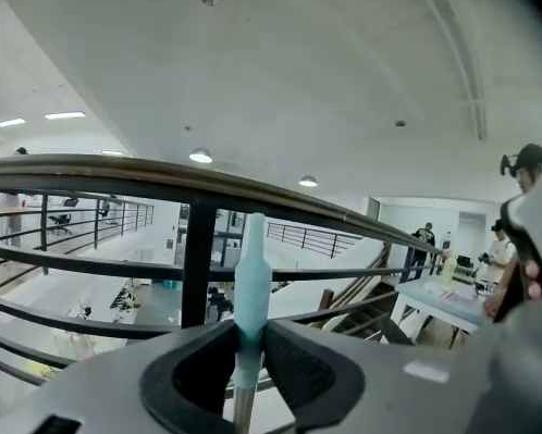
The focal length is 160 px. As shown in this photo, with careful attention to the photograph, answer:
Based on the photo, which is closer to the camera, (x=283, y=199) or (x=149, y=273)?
(x=149, y=273)

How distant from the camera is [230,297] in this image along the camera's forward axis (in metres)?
5.861

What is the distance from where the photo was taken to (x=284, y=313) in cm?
250.7

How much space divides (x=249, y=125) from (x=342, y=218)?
4.141 meters

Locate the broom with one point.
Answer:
(250, 277)

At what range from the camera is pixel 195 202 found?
32.1cm

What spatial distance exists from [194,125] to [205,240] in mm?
4630

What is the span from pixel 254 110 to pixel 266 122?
1.470 feet

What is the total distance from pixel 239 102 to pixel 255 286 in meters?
4.004

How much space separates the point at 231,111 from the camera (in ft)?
11.229

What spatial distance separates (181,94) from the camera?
2711mm

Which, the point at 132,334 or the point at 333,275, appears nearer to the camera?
the point at 132,334

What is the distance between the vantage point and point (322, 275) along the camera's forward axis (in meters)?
0.550

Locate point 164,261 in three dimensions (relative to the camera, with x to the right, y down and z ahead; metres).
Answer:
(-4.475, 1.828, 5.882)

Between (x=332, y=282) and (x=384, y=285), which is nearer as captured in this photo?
(x=332, y=282)

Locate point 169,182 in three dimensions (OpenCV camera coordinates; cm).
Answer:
(-19.6, -7.4, 28.4)

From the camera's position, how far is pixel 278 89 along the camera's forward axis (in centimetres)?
279.1

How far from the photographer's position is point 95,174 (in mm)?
209
